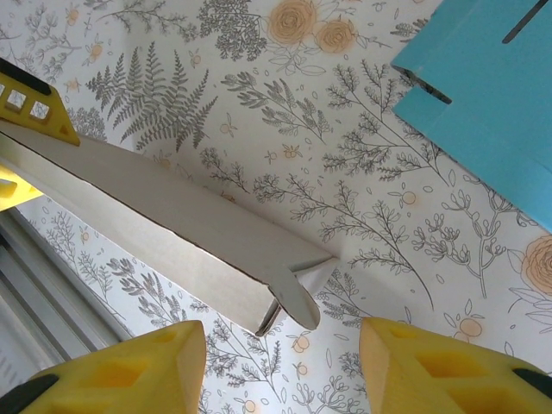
How far is point (313, 369) to point (469, 321)? In m, please. Answer: 0.114
Let me know the depth of point (474, 226). In m, please. Answer: 0.223
I wonder if point (239, 20) is further away from the camera than point (313, 369). Return a boolean. Answer: True
Is it point (469, 321) or point (36, 174) that's farther from the camera? Answer: point (469, 321)
Does point (325, 359) sit beyond the 0.1 m mark from the camera? Return a boolean. Answer: True
What's the depth of point (297, 218) in this frame? In m, please. Answer: 0.263
Between point (297, 218) and point (474, 226), what's the distance? In m, please. Answer: 0.123
Determine the distance from point (36, 174) to point (325, 359). In m, please. Answer: 0.219
